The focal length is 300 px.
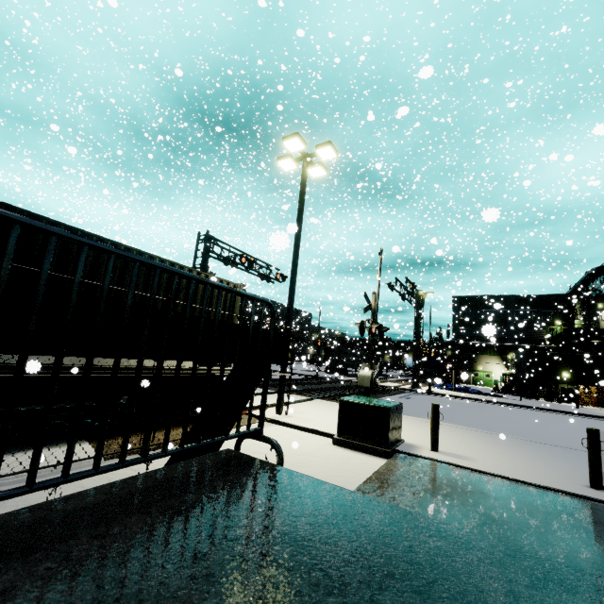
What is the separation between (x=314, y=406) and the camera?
1271 centimetres

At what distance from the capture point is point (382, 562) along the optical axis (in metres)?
1.01

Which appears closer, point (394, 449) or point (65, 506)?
point (65, 506)

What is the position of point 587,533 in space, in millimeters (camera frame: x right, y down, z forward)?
(4162, 3377, 4402)

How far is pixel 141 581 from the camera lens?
32.6 inches

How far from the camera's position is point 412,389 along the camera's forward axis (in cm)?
2675

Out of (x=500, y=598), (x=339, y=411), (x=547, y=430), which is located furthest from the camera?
(x=547, y=430)

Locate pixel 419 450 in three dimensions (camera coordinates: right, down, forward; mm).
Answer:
(2967, 3753, 7625)

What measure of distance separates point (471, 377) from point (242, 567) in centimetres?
5780

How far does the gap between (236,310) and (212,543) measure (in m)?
8.73

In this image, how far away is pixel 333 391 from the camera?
66.5 feet

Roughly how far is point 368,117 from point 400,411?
7.22m

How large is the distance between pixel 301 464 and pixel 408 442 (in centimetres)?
365

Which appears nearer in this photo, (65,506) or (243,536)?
(243,536)

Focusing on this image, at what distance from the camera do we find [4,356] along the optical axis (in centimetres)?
493

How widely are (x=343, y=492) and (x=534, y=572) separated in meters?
0.76

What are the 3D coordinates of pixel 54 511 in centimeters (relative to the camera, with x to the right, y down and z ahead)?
(-91, 77, 110)

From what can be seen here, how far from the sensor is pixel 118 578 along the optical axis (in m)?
0.83

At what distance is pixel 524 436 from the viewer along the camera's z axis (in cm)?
1216

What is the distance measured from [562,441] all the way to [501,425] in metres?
2.51

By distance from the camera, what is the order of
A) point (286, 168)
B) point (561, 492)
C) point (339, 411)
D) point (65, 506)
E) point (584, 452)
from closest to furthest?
1. point (65, 506)
2. point (561, 492)
3. point (339, 411)
4. point (584, 452)
5. point (286, 168)

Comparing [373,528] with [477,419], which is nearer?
[373,528]

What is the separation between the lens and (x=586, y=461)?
8180mm
